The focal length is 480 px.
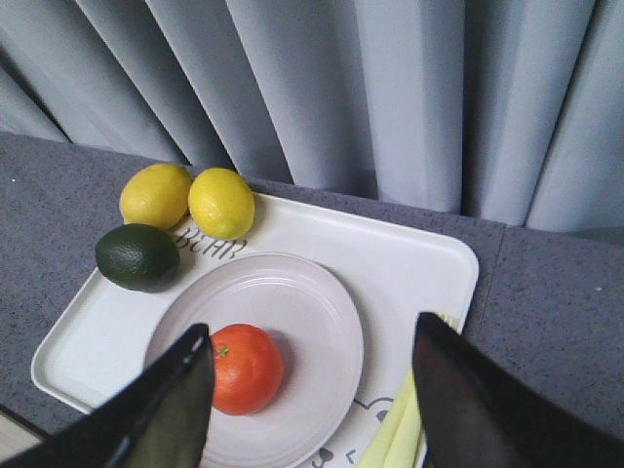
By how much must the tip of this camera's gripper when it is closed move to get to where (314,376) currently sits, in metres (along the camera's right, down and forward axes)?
(0.002, 0.097, 0.287)

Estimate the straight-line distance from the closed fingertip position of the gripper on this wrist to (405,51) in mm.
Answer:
274

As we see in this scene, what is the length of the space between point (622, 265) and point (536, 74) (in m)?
0.19

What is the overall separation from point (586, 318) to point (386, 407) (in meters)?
0.17

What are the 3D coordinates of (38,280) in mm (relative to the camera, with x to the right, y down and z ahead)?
(-304, 65, 544)

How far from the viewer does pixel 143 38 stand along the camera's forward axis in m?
0.47

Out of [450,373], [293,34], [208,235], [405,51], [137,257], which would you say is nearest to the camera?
[450,373]

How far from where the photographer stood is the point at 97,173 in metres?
0.63

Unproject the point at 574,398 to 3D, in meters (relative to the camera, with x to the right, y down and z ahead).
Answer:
(0.195, 0.129, 0.355)

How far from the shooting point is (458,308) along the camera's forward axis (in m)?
0.40

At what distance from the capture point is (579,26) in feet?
0.93

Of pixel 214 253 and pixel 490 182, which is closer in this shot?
pixel 490 182

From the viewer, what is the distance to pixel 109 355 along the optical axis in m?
0.46

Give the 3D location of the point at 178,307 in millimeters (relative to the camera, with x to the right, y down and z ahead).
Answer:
(-121, 79, 449)

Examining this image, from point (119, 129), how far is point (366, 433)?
1.434ft

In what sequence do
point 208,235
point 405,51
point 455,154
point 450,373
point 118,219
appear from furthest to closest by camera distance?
point 118,219
point 208,235
point 455,154
point 405,51
point 450,373

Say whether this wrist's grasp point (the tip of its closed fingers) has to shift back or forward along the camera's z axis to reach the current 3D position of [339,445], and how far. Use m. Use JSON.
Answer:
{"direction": "forward", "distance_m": 0.253}

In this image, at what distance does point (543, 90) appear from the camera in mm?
322

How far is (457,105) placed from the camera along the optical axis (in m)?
0.37

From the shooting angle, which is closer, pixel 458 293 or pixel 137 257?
pixel 458 293

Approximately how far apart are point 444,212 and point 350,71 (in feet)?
0.53

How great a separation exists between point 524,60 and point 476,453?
29.7cm

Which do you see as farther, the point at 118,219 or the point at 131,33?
the point at 118,219

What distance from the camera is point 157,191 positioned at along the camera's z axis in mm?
494

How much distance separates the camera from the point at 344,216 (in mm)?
477

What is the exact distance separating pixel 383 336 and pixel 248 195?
0.19 metres

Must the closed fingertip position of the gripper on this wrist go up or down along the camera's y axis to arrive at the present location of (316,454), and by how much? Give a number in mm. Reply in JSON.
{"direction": "down", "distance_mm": 145}
